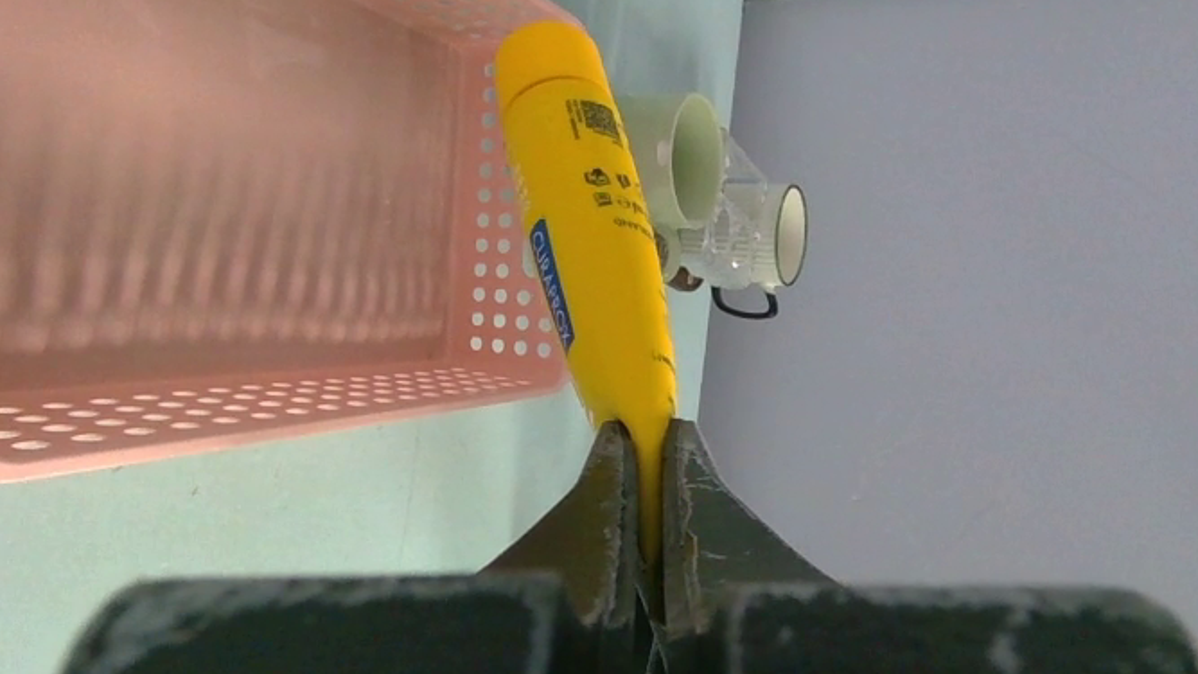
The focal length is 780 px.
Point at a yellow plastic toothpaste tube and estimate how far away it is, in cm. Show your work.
Position in the image: (563, 128)
Opposite edges: (550, 305), (661, 277)
Size in the image = sqrt((661 - 550)^2 + (305 - 277)^2) = 114 px
Real size ≈ 2.3 cm
Depth = focal length * real size / size in the image = 780 * 2.3 / 114 = 15.7 cm
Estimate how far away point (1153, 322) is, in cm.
75.0
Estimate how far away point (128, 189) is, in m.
0.298
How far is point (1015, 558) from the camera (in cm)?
78.5
